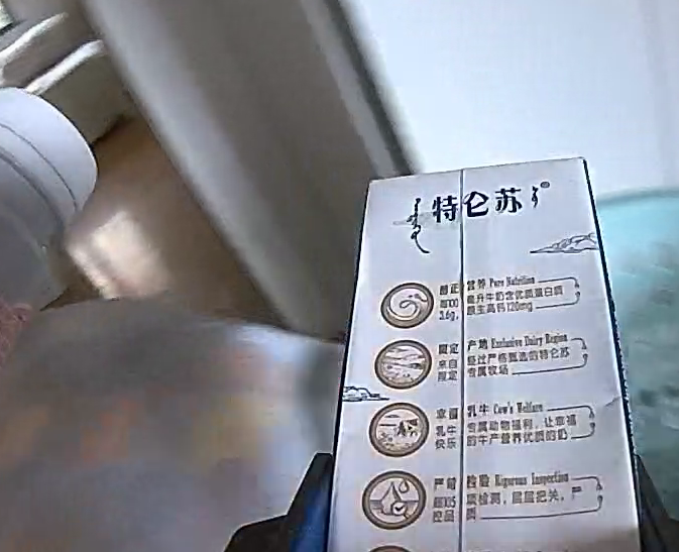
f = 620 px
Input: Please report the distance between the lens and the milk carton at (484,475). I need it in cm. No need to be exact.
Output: 10 centimeters
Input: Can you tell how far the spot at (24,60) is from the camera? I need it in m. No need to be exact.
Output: 3.94 meters
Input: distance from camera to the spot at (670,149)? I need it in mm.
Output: 741 millimeters
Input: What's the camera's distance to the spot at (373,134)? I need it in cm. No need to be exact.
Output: 59 centimeters
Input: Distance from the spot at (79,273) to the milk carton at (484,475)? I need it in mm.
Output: 2594 millimeters
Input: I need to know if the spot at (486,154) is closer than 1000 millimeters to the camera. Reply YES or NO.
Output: YES
